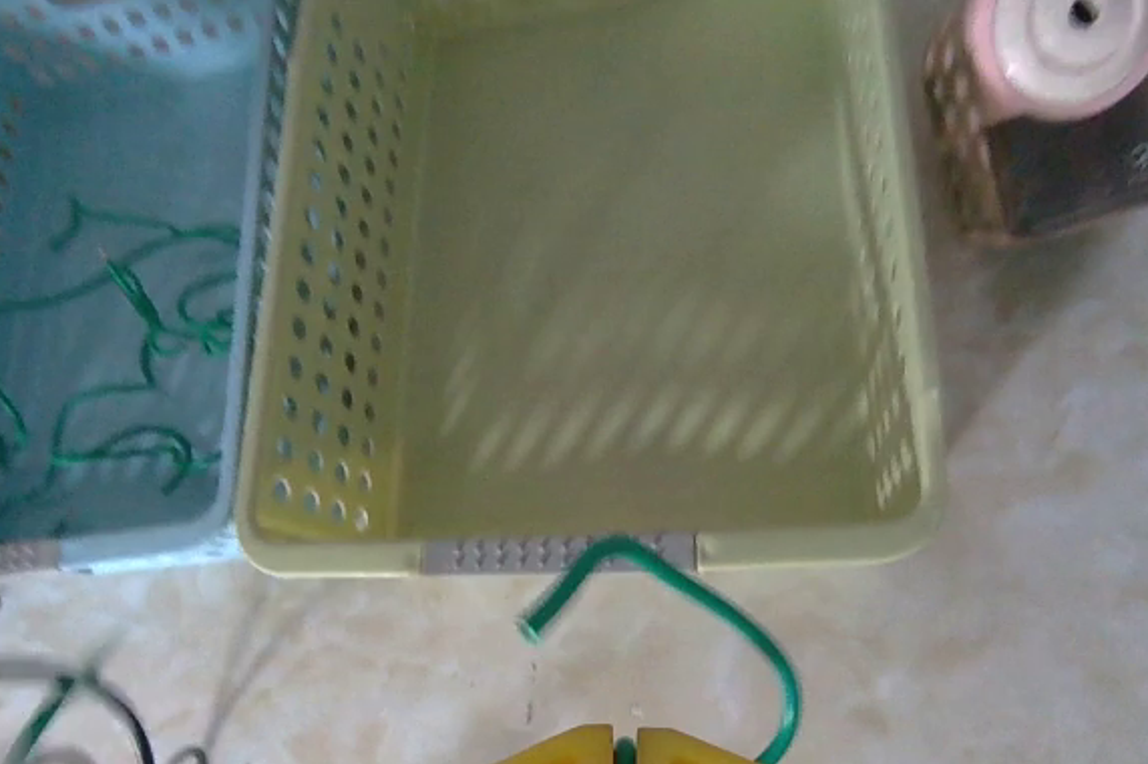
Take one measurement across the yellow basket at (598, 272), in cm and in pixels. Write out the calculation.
Physical size ≈ 20.9 cm
Edge pixels: (268, 277), (923, 277)
Size in pixels = 923 − 268 = 655 px
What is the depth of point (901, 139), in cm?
23.0
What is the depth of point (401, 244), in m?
0.347
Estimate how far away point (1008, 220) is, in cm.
25.3
